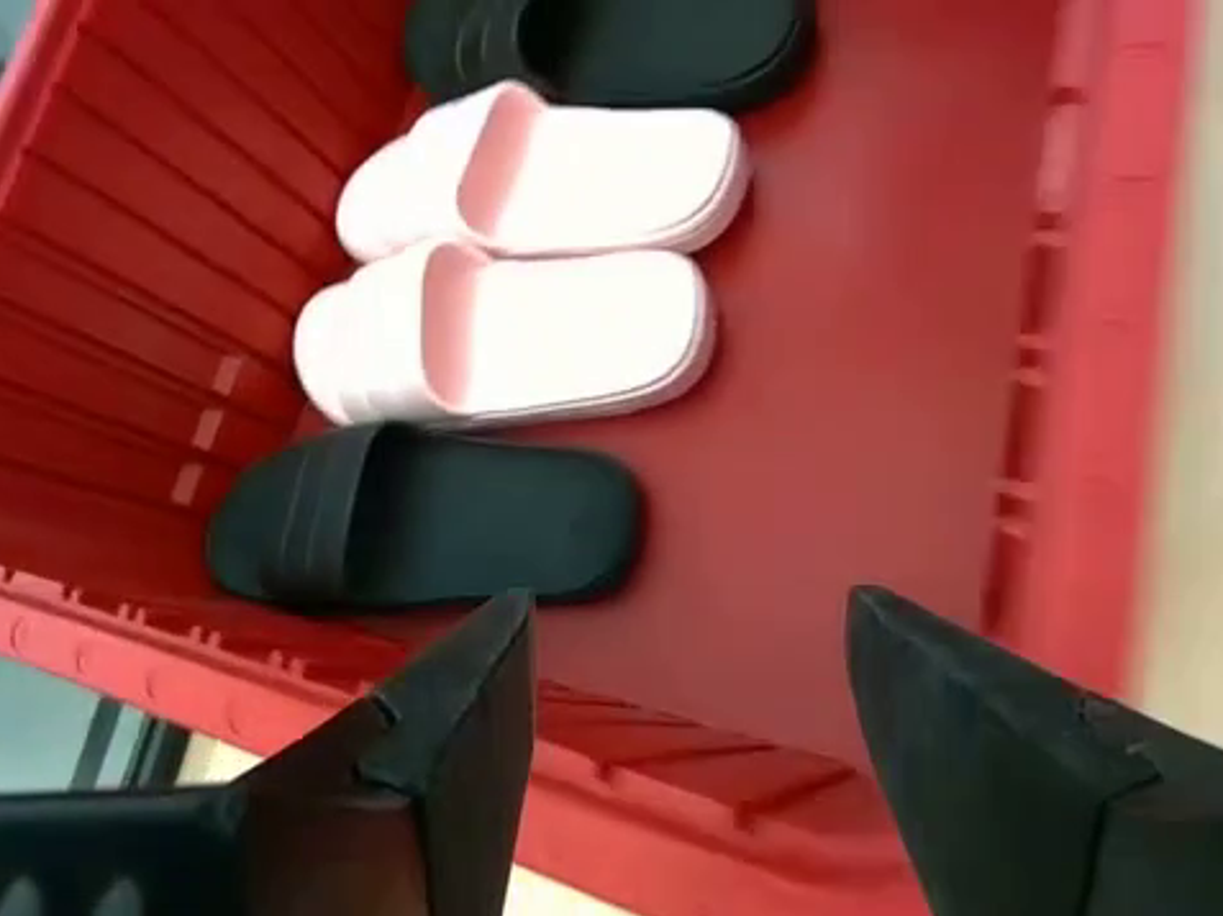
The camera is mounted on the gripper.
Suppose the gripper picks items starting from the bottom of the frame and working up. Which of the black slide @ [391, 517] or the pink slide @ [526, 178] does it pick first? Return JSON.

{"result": "the black slide"}

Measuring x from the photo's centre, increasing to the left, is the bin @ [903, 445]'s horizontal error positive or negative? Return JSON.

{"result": "negative"}

